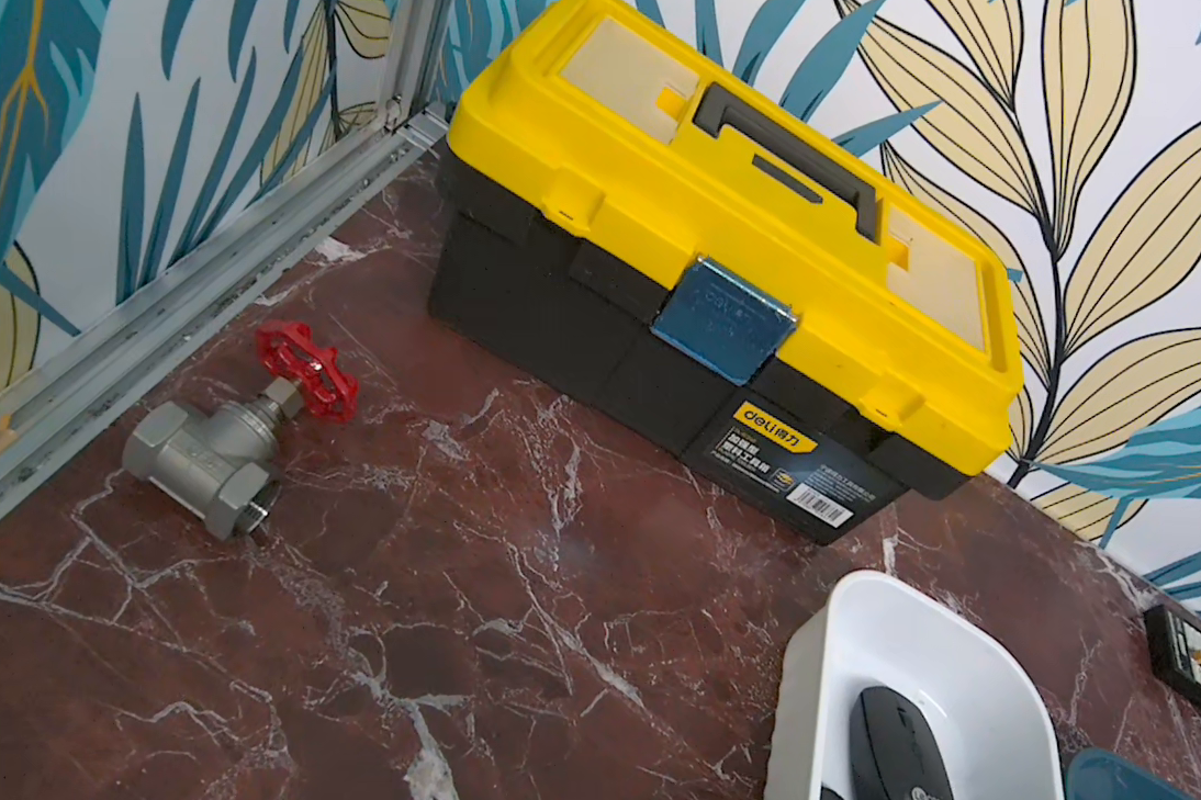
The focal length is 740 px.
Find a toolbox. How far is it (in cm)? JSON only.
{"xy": [680, 255], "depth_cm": 39.3}
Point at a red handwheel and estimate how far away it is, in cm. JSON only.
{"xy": [291, 356], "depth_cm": 39.3}
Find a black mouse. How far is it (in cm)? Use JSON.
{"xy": [899, 767], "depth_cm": 43.1}
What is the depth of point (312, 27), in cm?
50.8
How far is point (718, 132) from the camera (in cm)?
43.4
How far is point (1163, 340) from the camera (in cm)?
59.9
